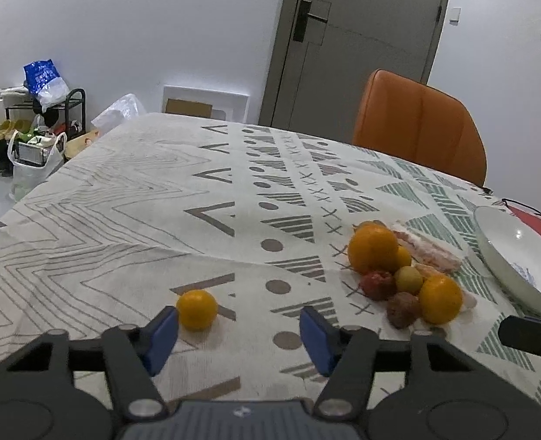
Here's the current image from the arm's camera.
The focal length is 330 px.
1. How far back from the lens is pixel (439, 382)?
63 mm
2. i need the depth for pixel (292, 348)
183 mm
3. Can you tell how far pixel (146, 133) is from the camera?
419 mm
4. Estimate the camera's range to pixel (217, 307).
183 mm
5. What's the range from the camera to pixel (163, 238)?
237 mm
6. How far does pixel (439, 382) sit from pixel (347, 220)?
259 mm
